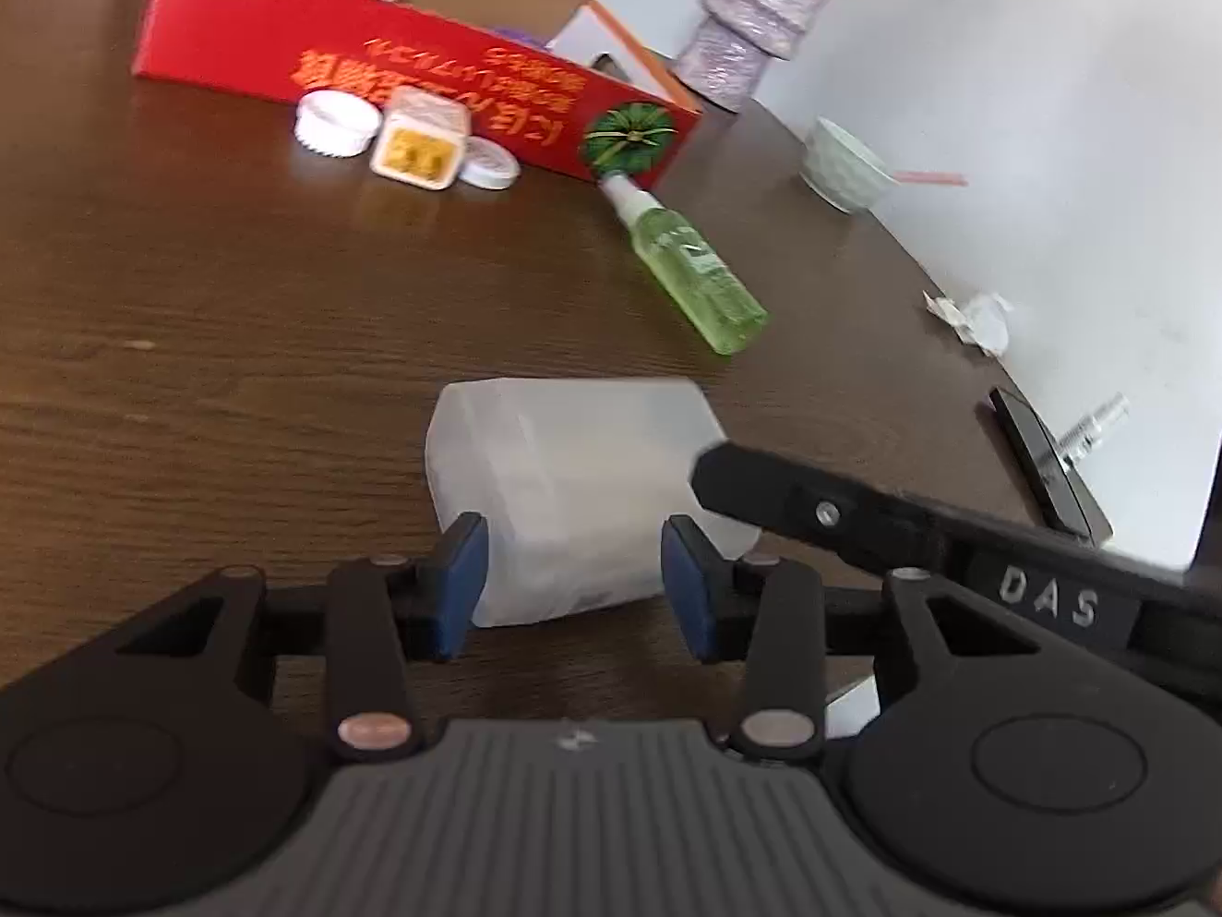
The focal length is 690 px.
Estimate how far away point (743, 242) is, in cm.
48.2
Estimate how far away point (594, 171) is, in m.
0.412
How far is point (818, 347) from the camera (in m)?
0.417
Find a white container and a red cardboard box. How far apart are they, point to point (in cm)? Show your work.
White container: pixel (575, 475), depth ≈ 16.6 cm
Red cardboard box: pixel (232, 24), depth ≈ 27.2 cm
Difference in the image plane ≈ 25.0 cm
Depth difference = 27.2 - 16.6 = 10.6 cm
Straight-line distance = √(difference in the image plane² + depth difference²) = √(25.0² + 10.6²) = 27.2 cm
